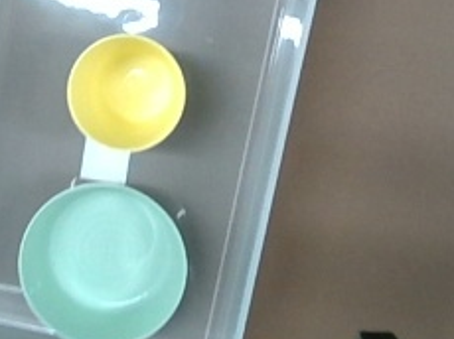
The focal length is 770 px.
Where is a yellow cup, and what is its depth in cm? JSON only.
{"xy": [125, 91], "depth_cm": 54.3}
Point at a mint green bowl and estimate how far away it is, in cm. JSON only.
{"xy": [105, 269], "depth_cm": 58.9}
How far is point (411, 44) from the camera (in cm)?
57.4
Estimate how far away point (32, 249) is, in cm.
56.5
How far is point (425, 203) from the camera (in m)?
0.58
